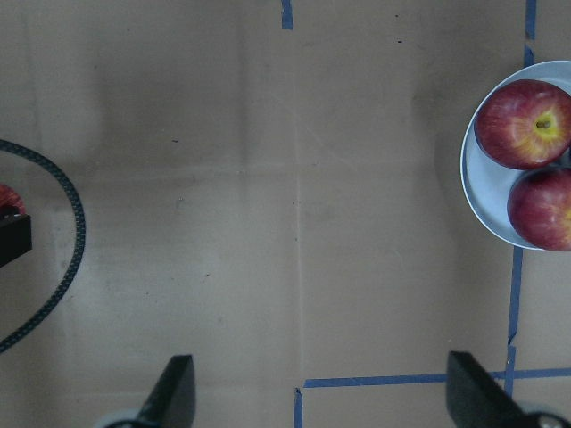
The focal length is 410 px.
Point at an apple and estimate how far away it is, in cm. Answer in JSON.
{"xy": [522, 127], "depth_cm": 34.6}
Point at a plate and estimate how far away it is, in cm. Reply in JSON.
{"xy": [488, 182], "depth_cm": 41.7}
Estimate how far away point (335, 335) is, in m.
0.45
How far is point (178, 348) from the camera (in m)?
0.45
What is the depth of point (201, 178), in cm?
42.0
